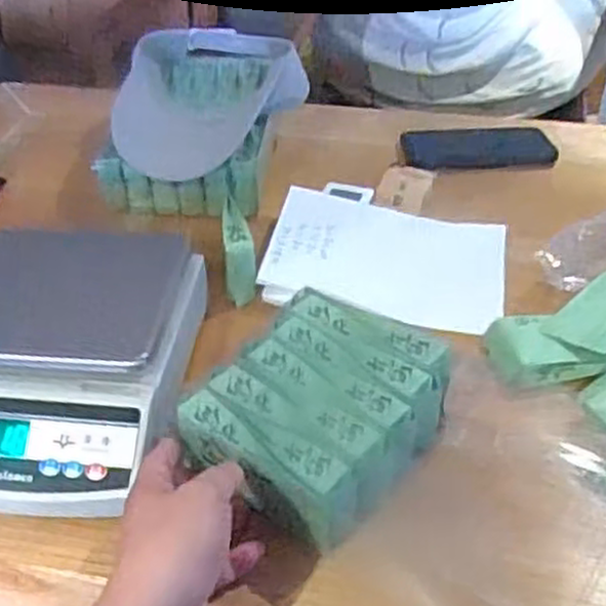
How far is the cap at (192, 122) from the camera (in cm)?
88.5
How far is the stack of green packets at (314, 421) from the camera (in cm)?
56.0
